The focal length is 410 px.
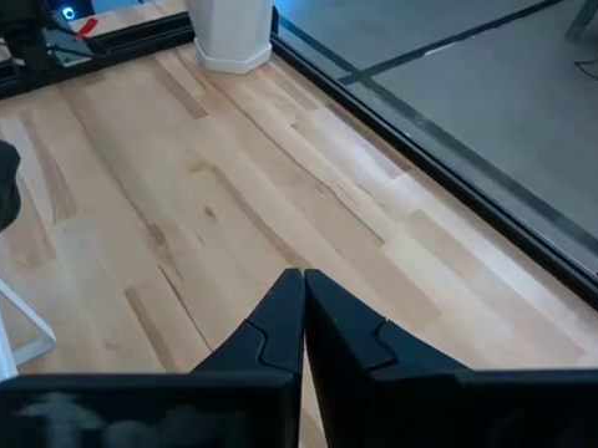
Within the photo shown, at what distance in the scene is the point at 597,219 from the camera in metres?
1.714

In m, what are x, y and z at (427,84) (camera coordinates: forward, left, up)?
(2.248, -0.702, 0.767)

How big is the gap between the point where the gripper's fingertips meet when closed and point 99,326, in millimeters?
354

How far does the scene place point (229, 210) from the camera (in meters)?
0.492

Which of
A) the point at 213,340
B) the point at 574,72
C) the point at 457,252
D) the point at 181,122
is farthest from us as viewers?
the point at 574,72

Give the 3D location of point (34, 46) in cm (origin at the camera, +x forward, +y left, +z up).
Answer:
(57.8, 39.8, 26.7)

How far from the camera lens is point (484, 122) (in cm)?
206.5

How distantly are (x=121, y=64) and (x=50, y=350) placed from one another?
1.638ft

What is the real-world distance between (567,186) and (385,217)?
5.567 ft

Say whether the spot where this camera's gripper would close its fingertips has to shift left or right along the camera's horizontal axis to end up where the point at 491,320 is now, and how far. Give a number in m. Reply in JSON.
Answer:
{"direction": "right", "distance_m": 0.195}

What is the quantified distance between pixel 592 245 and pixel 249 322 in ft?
6.341

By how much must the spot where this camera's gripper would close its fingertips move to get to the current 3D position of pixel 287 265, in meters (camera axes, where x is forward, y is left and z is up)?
(0.341, 0.017, -0.029)

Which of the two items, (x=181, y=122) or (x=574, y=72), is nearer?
(x=181, y=122)

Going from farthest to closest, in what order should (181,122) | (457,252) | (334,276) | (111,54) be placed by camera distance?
1. (111,54)
2. (181,122)
3. (457,252)
4. (334,276)

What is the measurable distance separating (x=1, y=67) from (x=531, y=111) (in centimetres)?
229.6

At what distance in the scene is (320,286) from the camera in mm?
93

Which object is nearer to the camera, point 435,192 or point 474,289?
point 474,289

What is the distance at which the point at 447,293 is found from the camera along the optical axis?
447 millimetres

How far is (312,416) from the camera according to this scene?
35.8 cm

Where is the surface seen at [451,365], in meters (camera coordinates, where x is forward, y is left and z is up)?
(0.062, -0.023, -0.021)

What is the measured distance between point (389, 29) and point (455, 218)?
246.0cm

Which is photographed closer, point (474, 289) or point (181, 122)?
point (474, 289)

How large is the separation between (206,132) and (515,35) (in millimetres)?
2761

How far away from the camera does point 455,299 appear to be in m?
0.442

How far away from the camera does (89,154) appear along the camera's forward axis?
53.1 centimetres

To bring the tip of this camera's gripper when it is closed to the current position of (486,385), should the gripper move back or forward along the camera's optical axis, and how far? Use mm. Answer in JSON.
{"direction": "back", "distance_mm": 74}

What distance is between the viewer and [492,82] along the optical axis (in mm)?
2290
